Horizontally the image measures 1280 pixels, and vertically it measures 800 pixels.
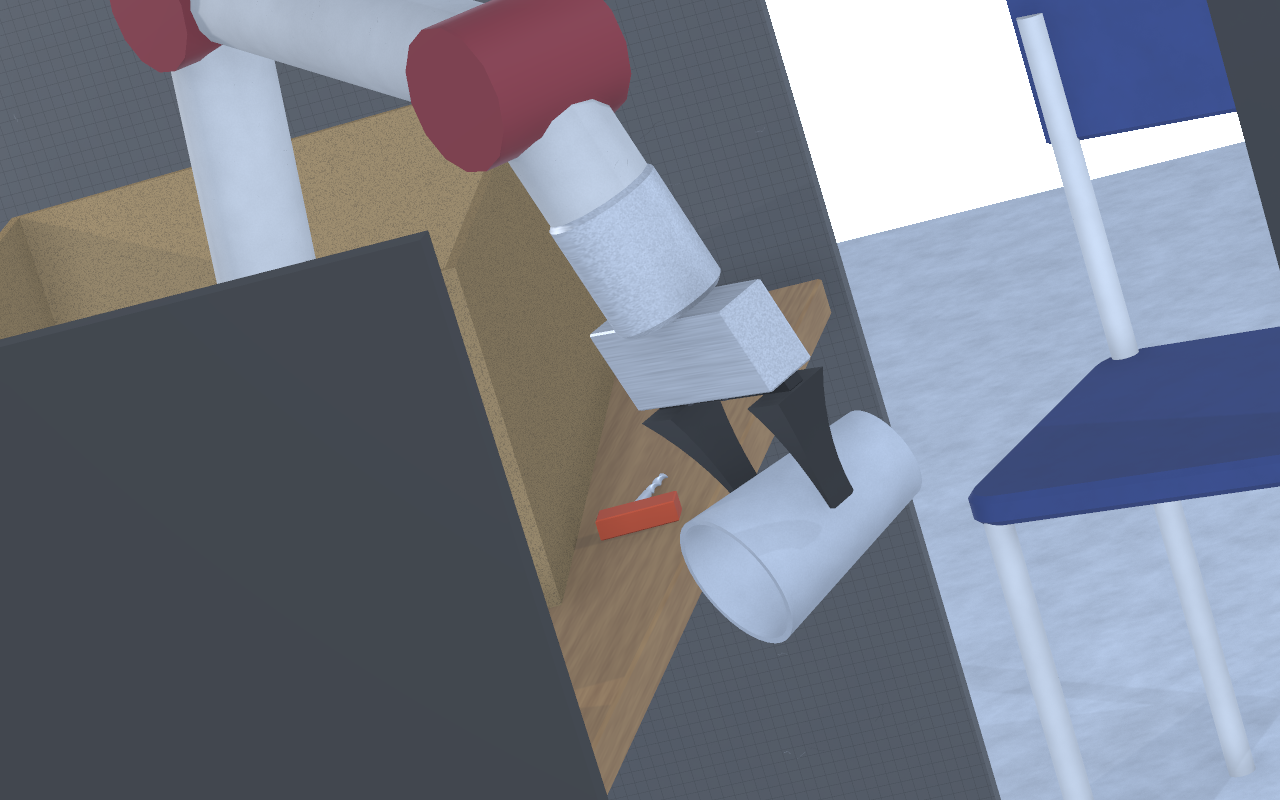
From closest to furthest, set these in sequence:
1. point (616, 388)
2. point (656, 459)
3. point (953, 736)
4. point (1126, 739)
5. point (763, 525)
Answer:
1. point (763, 525)
2. point (656, 459)
3. point (616, 388)
4. point (953, 736)
5. point (1126, 739)

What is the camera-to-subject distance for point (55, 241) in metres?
3.439

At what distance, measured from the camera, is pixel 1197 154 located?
751.5 cm

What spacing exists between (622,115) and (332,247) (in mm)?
245

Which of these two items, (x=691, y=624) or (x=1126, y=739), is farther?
(x=1126, y=739)

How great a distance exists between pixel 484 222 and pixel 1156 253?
13.461ft

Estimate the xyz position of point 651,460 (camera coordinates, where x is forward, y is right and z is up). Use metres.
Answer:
(3.130, 0.008, -0.040)

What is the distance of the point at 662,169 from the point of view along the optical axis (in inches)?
138.20

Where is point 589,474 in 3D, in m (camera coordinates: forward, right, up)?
(3.128, -0.034, -0.050)

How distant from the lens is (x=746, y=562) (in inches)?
90.76

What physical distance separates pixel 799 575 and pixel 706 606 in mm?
1366

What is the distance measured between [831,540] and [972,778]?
1384 mm

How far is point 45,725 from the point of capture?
2.573 metres

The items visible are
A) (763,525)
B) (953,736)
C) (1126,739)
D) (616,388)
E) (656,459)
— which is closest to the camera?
(763,525)

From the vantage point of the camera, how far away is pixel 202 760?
2.563m

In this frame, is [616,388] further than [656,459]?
Yes

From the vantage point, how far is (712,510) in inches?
88.92

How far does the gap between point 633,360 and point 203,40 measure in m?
0.356

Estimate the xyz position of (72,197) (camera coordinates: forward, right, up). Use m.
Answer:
(3.595, -0.434, 0.155)

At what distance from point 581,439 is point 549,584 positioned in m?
0.285

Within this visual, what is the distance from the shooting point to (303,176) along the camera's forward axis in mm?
3416

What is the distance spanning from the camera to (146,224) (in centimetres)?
343.2

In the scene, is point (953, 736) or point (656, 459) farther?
point (953, 736)
